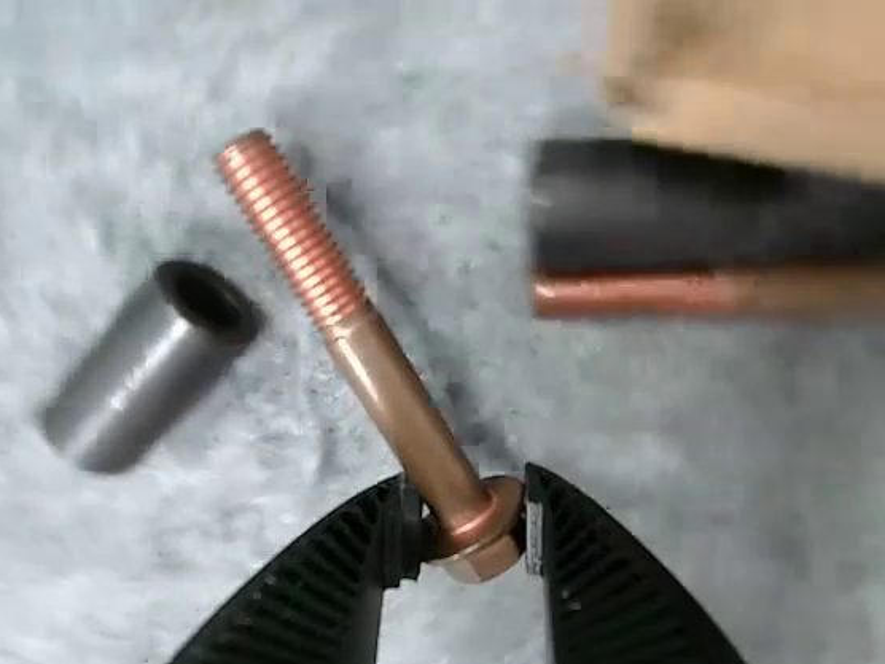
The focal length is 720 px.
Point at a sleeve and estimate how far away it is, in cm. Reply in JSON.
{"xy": [148, 368], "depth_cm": 12.5}
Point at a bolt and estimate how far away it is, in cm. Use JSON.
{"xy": [354, 343], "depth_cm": 11.0}
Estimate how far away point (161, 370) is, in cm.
12.5
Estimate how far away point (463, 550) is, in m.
0.120
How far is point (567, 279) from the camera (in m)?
0.117
